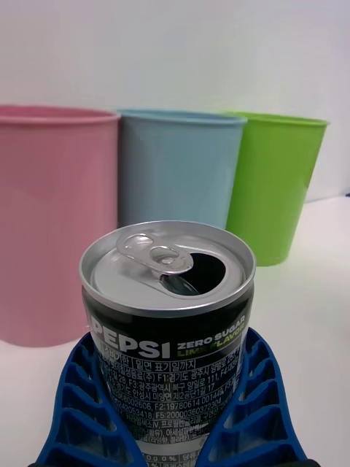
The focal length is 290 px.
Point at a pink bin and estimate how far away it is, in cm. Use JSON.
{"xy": [57, 184], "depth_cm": 22.9}
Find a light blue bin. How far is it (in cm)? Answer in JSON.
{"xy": [160, 164], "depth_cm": 29.8}
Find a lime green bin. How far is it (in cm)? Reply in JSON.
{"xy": [275, 168], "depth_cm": 39.1}
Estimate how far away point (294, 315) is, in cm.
36.3
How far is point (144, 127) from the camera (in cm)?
28.5
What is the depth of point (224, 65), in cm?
45.6
